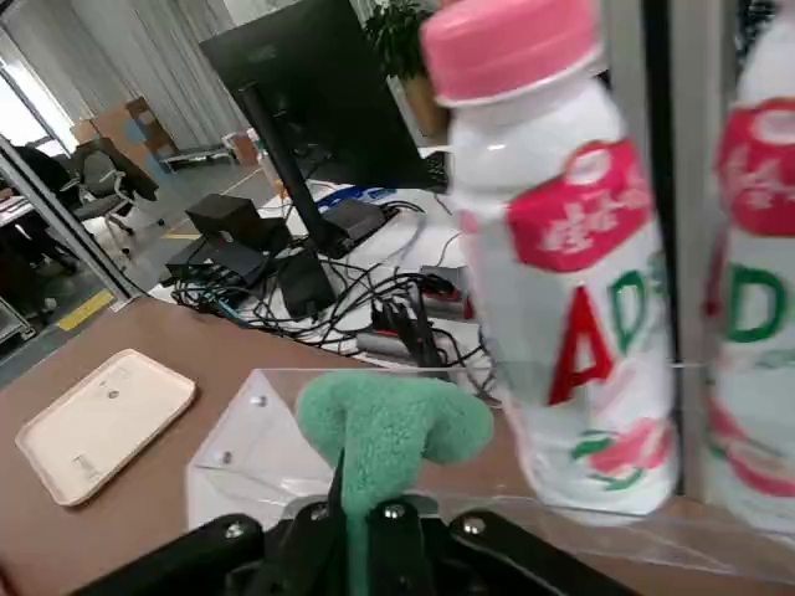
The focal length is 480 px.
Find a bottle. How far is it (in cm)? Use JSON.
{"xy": [553, 201], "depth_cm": 11.9}
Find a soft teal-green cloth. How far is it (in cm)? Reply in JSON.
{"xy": [393, 421], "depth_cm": 13.2}
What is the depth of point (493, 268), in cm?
13.7
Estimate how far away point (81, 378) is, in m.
0.889
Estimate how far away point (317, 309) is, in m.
0.787
